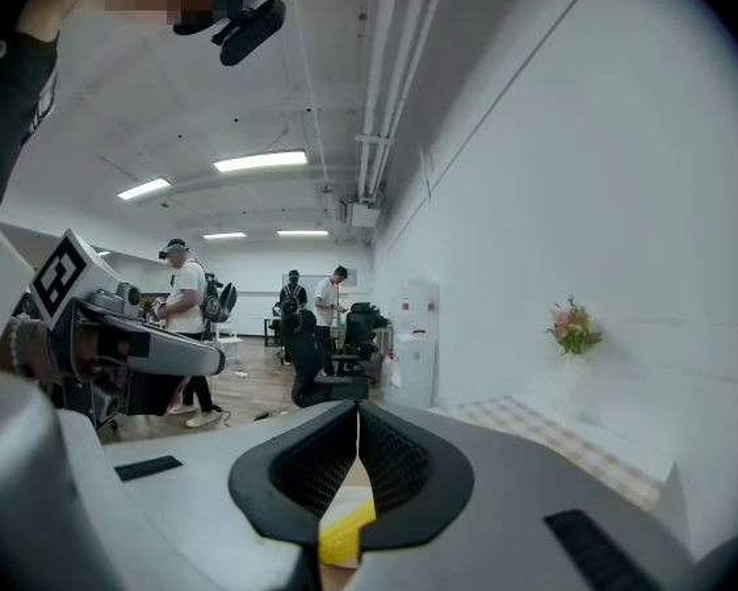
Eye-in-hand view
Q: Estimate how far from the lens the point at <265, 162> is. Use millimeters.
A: 2079 mm
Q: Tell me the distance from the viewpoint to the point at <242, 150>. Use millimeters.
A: 2470 mm
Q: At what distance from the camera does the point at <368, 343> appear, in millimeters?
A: 2862 mm
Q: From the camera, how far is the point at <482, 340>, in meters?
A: 0.974 m
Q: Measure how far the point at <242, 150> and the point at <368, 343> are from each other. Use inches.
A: 148.4 in
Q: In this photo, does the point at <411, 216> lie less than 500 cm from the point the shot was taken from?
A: yes
